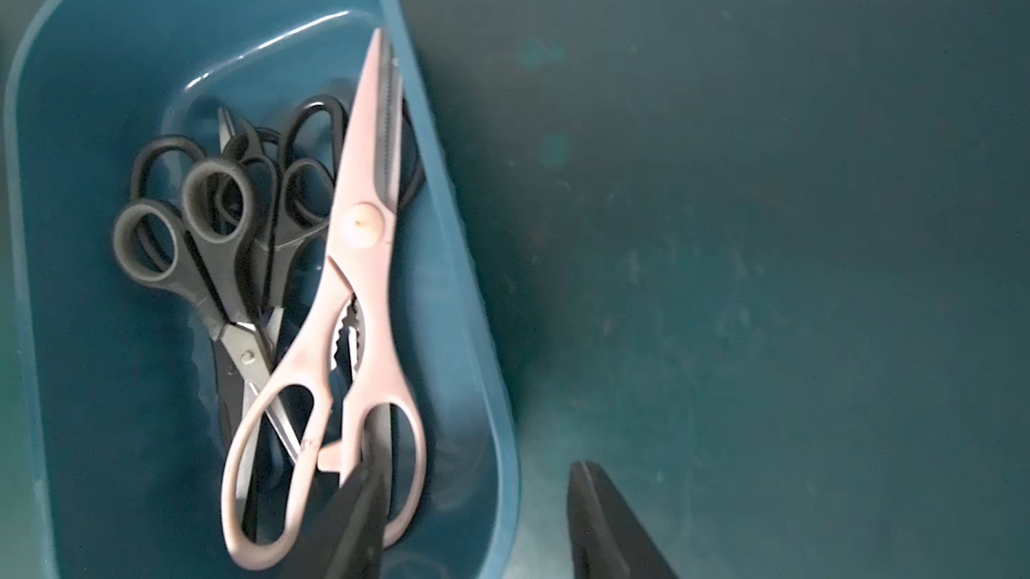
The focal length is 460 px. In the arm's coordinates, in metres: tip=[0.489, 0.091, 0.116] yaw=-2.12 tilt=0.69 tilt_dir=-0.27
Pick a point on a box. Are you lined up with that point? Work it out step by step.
Box: pixel (23, 188)
Where the gripper would land, going straight down: (495, 465)
Offset right in the image ≈ -0.183 m
Offset up in the image ≈ 0.084 m
Image right, in the arm's axes = (cos(yaw), sin(yaw)) = (cos(-2.12), sin(-2.12)) = (-0.522, -0.853)
Image up, in the arm's axes = (-sin(yaw), cos(yaw)) = (0.853, -0.522)
Move = offset right × image right + offset up × image up = -0.183 × (-0.522, -0.853) + 0.084 × (0.853, -0.522) = (0.167, 0.112) m
Target = tip + move = (0.489, 0.091) + (0.167, 0.112) = (0.656, 0.203) m
Length of the move = √(0.167² + 0.112²) = 0.201 m
Lined up (within 0.02 m)? 0.201 ≥ 0.02, so no
